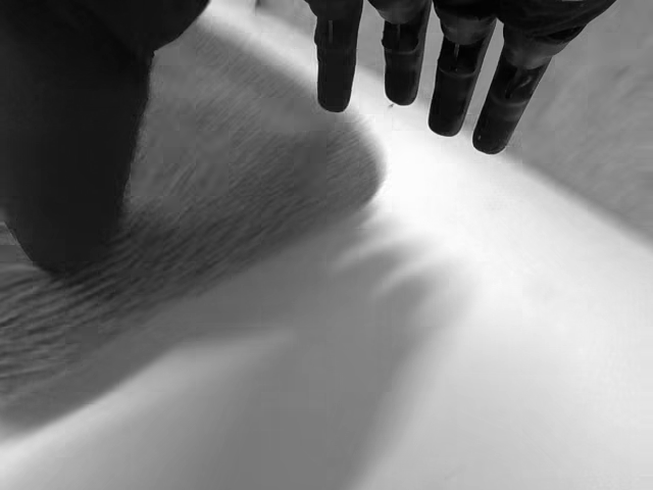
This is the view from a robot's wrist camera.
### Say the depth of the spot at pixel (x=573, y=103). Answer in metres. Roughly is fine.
0.52

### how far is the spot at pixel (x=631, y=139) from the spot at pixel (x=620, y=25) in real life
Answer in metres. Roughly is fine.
0.14

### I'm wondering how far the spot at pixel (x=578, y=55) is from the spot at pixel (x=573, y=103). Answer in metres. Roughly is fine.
0.06

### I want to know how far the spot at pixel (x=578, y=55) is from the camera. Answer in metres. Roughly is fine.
0.51

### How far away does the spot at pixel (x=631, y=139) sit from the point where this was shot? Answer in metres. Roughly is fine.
0.49

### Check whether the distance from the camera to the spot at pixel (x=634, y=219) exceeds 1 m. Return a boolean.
False

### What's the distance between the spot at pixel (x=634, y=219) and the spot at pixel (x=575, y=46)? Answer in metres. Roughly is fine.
0.23

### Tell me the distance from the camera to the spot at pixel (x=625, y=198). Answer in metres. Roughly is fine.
0.50

